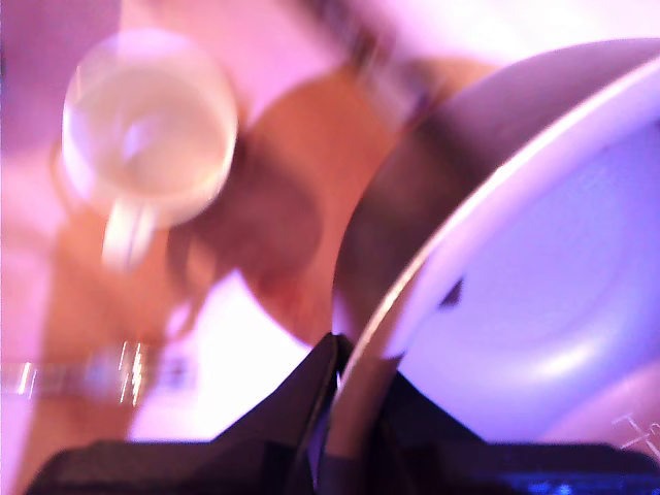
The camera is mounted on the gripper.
Question: What's the camera's distance to point 157,27?
Answer: The depth is 32.9 centimeters.

Question: What's the camera's distance to the pot seen at 537,268?
Answer: The depth is 17.7 centimeters.

Question: What's the camera's distance to point 259,234?
Answer: The depth is 34.2 centimeters.

Question: What's the camera's distance to point 501,177?
Answer: The depth is 7.3 centimeters.

